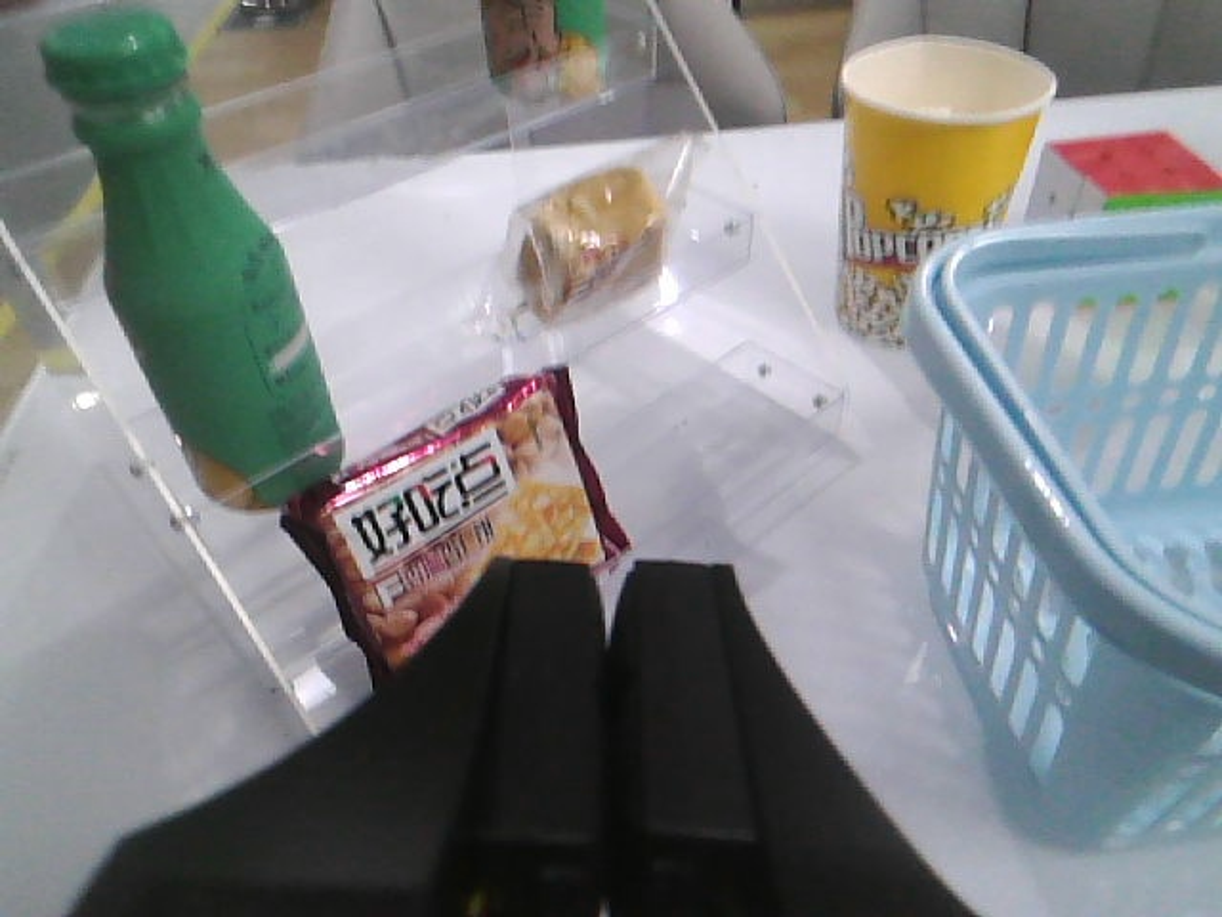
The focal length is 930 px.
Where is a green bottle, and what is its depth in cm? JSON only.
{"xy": [201, 291], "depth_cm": 33.7}
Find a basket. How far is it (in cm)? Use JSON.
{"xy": [1066, 339], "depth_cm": 44.4}
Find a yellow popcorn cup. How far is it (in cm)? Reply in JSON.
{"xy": [940, 123], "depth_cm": 51.0}
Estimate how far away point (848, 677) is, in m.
0.452
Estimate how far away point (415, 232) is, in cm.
79.2
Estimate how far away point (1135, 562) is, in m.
0.267
